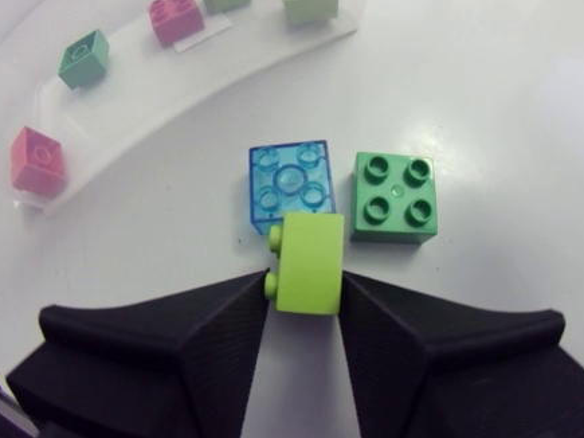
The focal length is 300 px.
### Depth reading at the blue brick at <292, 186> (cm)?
11.3cm

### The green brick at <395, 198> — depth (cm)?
10.8cm

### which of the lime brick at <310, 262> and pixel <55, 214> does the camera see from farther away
pixel <55, 214>

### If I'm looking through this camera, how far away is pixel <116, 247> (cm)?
13.2cm

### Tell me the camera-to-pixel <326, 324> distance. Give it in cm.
11.6cm

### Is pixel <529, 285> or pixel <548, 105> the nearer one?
pixel <529, 285>

